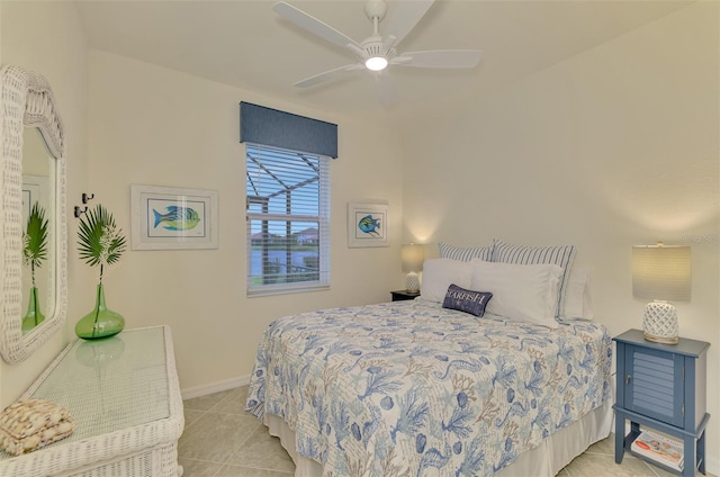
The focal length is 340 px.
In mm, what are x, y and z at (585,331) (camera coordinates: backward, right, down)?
(-2111, 1400, 576)

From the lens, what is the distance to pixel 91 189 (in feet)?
8.08

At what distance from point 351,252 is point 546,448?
8.19 ft

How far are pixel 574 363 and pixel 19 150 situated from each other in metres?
2.61

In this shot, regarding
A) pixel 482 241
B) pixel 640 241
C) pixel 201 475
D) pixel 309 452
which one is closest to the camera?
pixel 309 452

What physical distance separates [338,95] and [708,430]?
11.6 ft

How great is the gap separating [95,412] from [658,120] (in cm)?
320

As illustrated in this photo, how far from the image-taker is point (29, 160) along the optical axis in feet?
3.80

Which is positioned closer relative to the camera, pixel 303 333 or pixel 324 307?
pixel 303 333

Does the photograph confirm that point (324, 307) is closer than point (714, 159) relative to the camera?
No

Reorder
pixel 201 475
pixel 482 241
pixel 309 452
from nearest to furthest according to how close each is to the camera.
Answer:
pixel 309 452, pixel 201 475, pixel 482 241

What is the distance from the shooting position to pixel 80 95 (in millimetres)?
2178

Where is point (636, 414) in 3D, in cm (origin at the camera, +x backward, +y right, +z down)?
(-195, 158, 101)

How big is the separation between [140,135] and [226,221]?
92 centimetres

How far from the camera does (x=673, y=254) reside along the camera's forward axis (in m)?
1.87

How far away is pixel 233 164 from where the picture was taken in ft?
10.1

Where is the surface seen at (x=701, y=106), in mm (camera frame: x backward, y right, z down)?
(-2008, 2016, -780)

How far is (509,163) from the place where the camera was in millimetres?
3051

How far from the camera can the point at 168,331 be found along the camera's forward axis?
2.04 metres

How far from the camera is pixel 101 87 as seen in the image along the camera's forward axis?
2514 mm

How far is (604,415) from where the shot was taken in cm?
221

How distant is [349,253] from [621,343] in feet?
8.17

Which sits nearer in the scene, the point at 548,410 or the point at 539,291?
the point at 548,410
